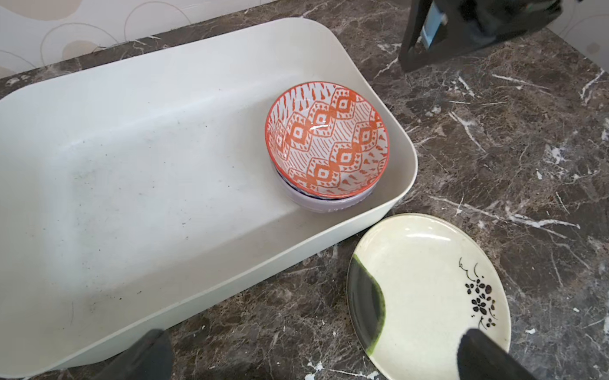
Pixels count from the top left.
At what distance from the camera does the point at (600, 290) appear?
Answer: 11.7 inches
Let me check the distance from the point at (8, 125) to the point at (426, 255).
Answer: 17.1 inches
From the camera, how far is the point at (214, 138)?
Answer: 14.4 inches
